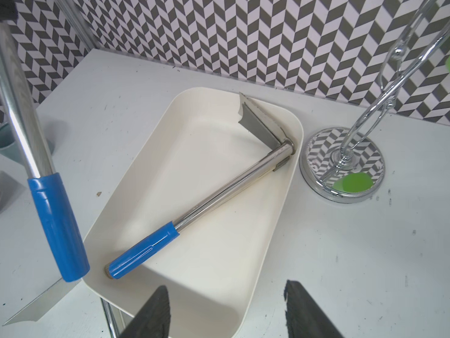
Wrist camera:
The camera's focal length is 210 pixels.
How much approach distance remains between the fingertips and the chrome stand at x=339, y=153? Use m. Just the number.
0.301
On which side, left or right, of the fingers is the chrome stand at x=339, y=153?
right
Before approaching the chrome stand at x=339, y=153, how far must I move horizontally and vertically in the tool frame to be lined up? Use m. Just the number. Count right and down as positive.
[0.240, 0.054]
